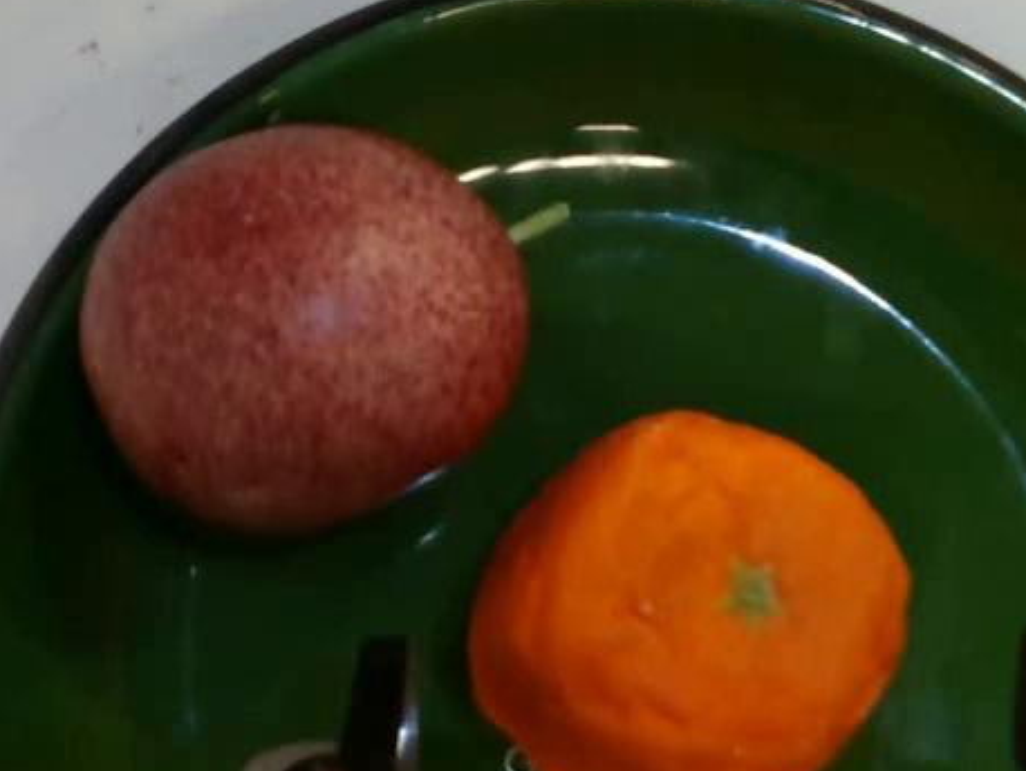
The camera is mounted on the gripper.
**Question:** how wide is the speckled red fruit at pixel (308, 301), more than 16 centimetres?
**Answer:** no

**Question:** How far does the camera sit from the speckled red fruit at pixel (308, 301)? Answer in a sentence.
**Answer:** Seen from the camera, the speckled red fruit at pixel (308, 301) lies at a depth of 18.6 centimetres.

